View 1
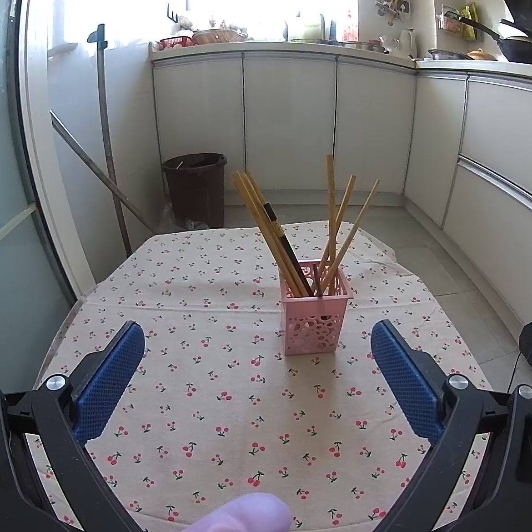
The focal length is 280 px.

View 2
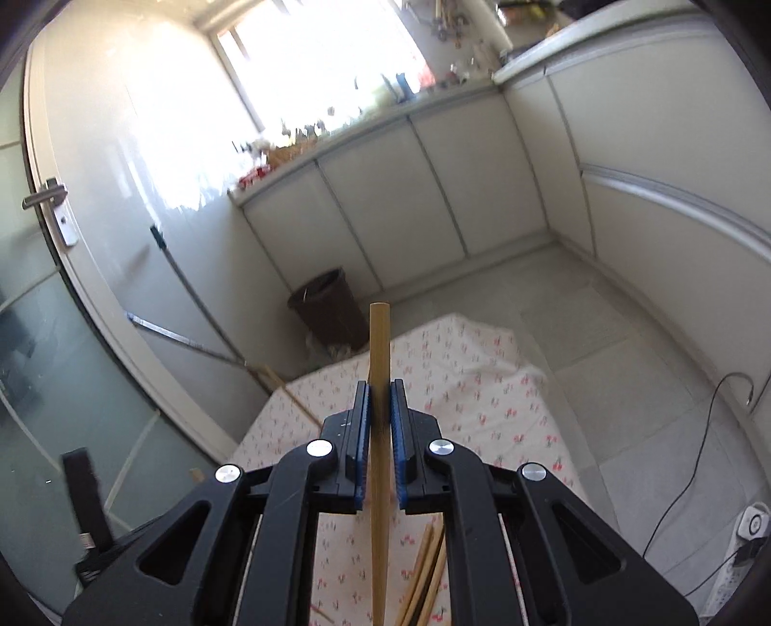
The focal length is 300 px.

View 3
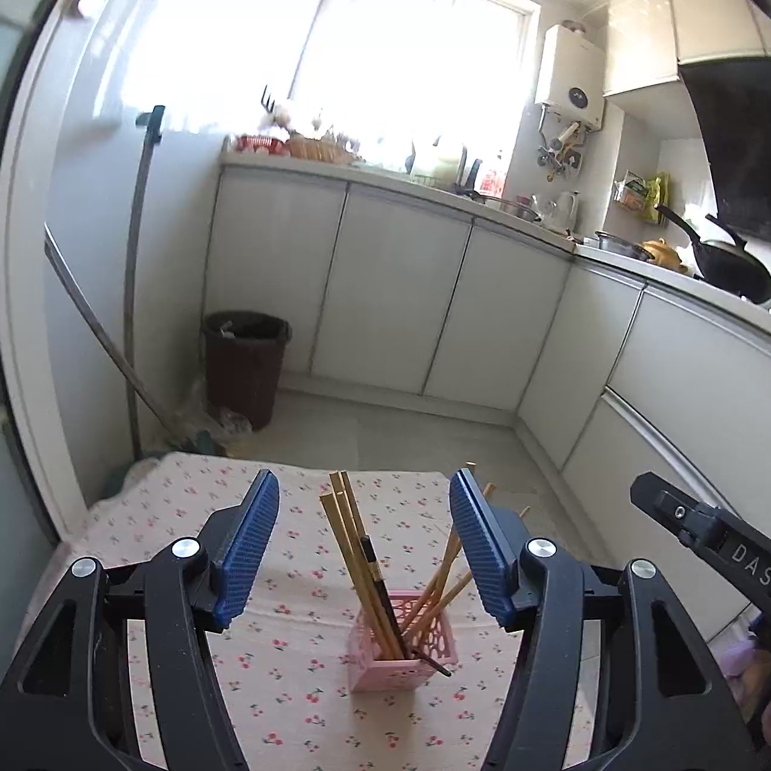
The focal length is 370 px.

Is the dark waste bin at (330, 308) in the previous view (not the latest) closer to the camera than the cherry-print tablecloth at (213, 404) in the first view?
no
